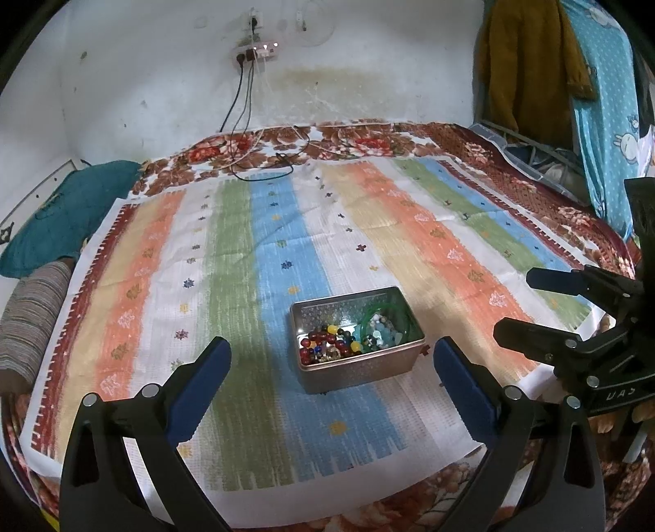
- Could you estimate how far the surface at column 508, row 212 is from the camera? Roughly is fine.
- 62 cm
- Estimate how far the rectangular metal tin at column 362, row 370 lies from the floral bedspread at column 368, row 143 in the physical scene. Roughly is fine.
- 91 cm
- From this vantage point, how far off is the surface at column 314, row 294? Roughly is fine.
- 39 cm
- The rectangular metal tin at column 362, row 370 nearer to the lens than the surface at column 382, row 268? Reply YES or NO.
- YES
- Relative to the camera, is the striped cloth at column 229, row 262 farther off than the floral bedspread at column 368, row 143? Reply YES or NO.
- NO
- Report the depth value at the surface at column 381, row 193. Roughly is fine.
- 65 cm
- depth of the surface at column 138, row 307
Roughly is fine.
- 35 cm
